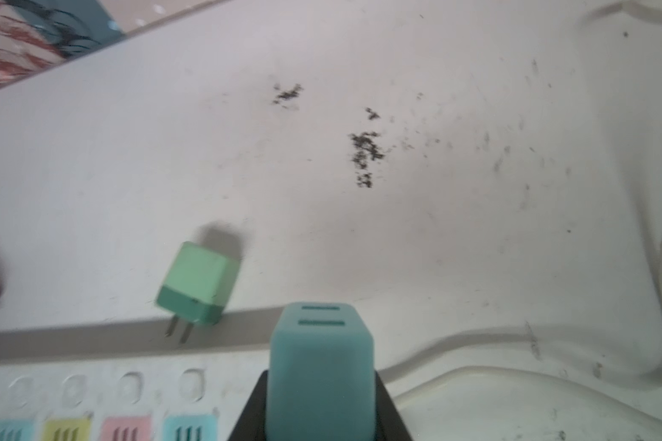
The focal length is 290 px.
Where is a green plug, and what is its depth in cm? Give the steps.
Position in the image: (200, 280)
Edges: (164, 280), (224, 307)
Size in the image = √((224 - 164)² + (307 - 280)²) = 66 px
True size ≈ 4.5 cm
Depth = focal length × true size / size in the image = 290 × 4.5 / 66 = 19.8 cm
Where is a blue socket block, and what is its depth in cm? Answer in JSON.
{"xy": [189, 432], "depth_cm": 16.5}
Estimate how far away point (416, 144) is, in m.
0.224
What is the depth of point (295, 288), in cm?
20.8
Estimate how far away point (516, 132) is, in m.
0.212
